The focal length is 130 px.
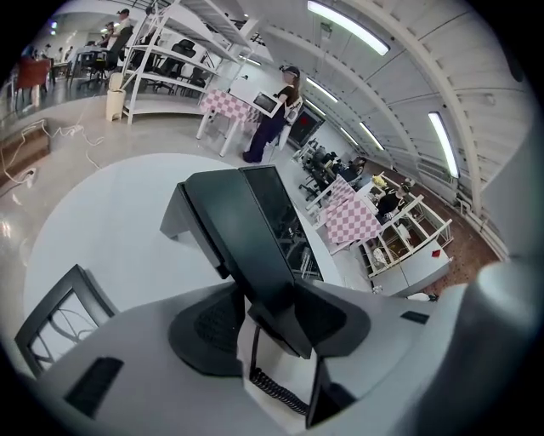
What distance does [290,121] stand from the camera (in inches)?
58.42

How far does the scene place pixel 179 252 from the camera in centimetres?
12.7

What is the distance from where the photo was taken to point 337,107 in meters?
3.431

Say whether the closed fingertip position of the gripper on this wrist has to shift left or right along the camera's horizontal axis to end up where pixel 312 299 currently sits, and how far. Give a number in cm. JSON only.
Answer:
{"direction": "right", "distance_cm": 2.1}

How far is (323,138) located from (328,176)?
322.3 centimetres

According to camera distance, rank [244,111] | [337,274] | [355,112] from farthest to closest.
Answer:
1. [355,112]
2. [244,111]
3. [337,274]

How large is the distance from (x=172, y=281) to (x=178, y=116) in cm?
298.0

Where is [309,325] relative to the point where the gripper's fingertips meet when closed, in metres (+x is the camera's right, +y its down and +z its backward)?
(0.022, 0.020, 0.038)

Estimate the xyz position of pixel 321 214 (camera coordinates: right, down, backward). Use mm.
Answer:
(606, -65, -1360)

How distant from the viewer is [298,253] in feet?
0.448

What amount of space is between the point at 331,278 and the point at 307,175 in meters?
4.230

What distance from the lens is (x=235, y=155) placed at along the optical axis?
6.252ft

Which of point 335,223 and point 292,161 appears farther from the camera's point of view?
point 292,161

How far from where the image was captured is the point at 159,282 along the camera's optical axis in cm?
9.8

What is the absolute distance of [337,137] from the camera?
171.49 inches

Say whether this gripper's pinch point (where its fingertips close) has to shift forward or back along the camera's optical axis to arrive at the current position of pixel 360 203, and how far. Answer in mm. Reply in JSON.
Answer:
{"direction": "forward", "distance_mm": 1062}

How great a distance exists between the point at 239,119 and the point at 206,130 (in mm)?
1073

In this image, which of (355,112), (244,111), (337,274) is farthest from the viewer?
(355,112)

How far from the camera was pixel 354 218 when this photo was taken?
1.273 metres

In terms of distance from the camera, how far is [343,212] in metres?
1.274

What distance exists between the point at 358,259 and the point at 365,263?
400 millimetres

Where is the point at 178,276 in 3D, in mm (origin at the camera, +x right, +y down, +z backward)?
(-93, 59, -112)

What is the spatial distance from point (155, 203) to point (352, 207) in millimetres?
1511

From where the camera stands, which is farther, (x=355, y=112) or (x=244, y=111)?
(x=355, y=112)

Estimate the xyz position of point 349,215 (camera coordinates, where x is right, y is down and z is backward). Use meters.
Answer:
(0.908, -0.055, -1.269)

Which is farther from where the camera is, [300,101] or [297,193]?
[297,193]

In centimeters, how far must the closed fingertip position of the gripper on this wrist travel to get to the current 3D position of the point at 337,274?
22.9
